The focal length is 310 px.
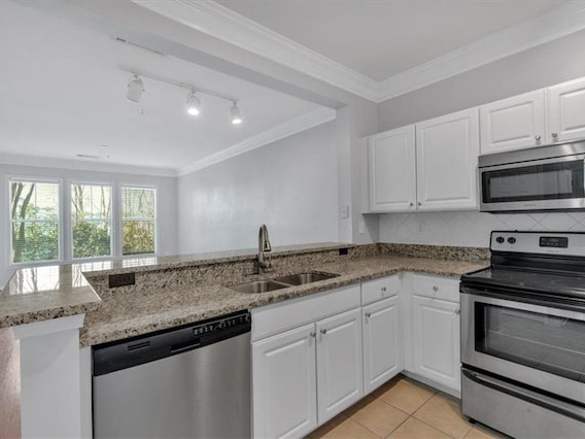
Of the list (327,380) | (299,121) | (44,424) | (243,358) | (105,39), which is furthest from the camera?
(299,121)

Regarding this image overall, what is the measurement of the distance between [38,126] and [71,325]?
484 centimetres

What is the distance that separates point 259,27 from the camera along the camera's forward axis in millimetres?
2161

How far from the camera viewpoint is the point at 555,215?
205 cm

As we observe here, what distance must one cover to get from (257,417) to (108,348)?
2.62ft

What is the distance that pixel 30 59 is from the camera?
104 inches

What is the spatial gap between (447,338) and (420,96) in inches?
83.6

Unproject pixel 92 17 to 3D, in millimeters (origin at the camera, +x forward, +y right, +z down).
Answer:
(1639, -1037, -1051)

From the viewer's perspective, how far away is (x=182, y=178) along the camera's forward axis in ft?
26.5

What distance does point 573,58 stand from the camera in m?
2.00

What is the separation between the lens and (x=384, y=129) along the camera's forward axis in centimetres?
313

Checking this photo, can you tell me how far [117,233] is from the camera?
763 centimetres

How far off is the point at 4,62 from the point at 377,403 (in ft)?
13.2

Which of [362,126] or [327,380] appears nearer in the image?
[327,380]

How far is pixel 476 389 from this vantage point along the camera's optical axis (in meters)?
1.83

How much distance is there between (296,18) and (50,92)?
2.83 metres

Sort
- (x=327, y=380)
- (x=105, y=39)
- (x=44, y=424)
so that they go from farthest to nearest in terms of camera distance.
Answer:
(x=105, y=39), (x=327, y=380), (x=44, y=424)

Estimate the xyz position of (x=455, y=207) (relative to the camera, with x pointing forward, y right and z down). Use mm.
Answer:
(2290, 1243, -90)

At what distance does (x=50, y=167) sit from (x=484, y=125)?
8.07m

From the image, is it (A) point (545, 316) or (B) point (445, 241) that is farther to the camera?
(B) point (445, 241)

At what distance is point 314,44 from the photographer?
240 centimetres

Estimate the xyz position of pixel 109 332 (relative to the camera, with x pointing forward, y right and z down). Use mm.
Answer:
(1114, -644, 399)

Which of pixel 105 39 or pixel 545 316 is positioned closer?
pixel 545 316
